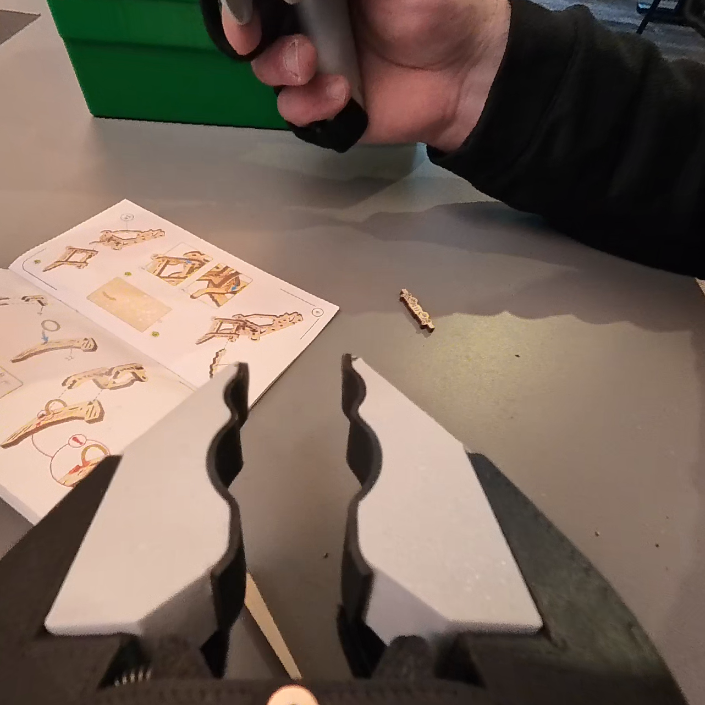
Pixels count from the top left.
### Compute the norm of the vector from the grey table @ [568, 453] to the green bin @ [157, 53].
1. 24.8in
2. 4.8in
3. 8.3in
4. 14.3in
4

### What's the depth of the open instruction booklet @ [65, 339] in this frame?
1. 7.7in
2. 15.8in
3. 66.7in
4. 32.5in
1

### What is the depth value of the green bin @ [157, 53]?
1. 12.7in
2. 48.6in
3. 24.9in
1

